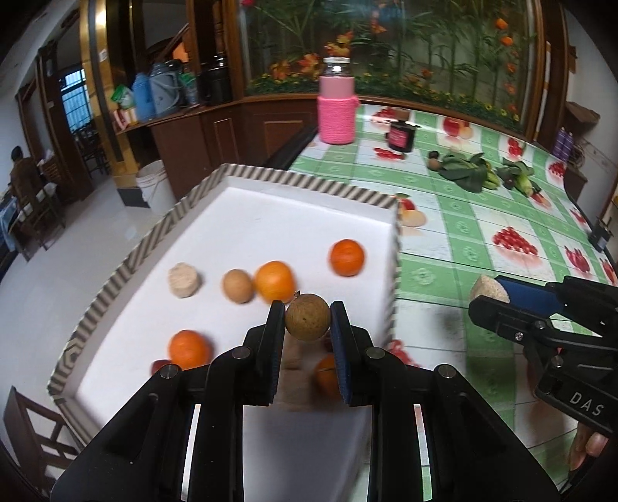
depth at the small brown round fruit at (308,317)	4.3 inches.
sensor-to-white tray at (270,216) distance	10.6 inches.
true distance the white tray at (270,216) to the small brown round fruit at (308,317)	7.0 inches.
